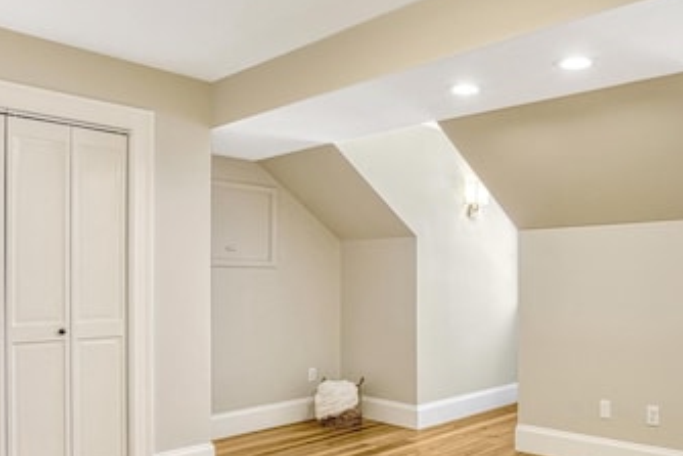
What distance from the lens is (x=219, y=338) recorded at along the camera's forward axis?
512 centimetres

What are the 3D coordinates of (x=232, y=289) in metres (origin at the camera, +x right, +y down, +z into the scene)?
(-0.85, 0.51, 5.19)

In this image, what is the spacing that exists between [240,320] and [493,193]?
2.34 meters

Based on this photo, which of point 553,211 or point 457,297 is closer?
point 553,211

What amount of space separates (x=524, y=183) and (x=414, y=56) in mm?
1562

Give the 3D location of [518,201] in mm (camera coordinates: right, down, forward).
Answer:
(1242, -184, 4205)

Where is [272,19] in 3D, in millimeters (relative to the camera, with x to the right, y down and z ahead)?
(-303, -992, 3168)

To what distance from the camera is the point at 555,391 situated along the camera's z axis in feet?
13.6

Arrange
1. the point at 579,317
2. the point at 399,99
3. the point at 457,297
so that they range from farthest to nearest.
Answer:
the point at 457,297, the point at 579,317, the point at 399,99

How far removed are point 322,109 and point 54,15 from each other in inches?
52.5

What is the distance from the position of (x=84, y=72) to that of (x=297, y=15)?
1401mm

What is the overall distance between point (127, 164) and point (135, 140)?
15 centimetres

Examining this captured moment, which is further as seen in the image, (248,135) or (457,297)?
(457,297)

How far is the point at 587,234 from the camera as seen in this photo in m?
4.06

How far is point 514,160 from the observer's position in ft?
12.8

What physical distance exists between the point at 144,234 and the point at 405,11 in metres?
2.06

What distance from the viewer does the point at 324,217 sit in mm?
5674

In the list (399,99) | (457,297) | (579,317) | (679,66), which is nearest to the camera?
(679,66)

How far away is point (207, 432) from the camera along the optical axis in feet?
13.6

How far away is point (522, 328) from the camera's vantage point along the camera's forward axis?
173 inches

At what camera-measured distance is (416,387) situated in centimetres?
512

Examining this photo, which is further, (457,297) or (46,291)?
(457,297)

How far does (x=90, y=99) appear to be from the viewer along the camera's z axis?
381cm
